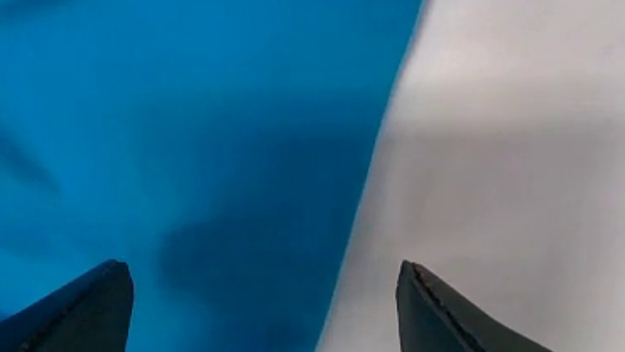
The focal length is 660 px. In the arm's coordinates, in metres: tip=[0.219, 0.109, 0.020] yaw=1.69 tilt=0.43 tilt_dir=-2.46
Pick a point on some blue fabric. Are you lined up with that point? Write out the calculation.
Blue fabric: pixel (71, 29)
Going straight down, the gripper lands at: (275, 252)
Error right in the picture ≈ -0.043 m
Error up in the picture ≈ 0.052 m
Picture right, in the arm's axes = (cos(yaw), sin(yaw)) = (cos(1.69), sin(1.69)) = (-0.119, 0.993)
Picture up, in the arm's axes = (-sin(yaw), cos(yaw)) = (-0.993, -0.119)
Move = error right × picture right + error up × picture up = -0.043 × (-0.119, 0.993) + 0.052 × (-0.993, -0.119) = (-0.047, -0.049) m
Target = tip + move = (0.219, 0.109) + (-0.047, -0.049) = (0.172, 0.060) m
Distance to move = √((-0.047)² + (-0.049)²) = 0.068 m
Lined up (within 0.02 m)? 0.068 ≥ 0.02, so no
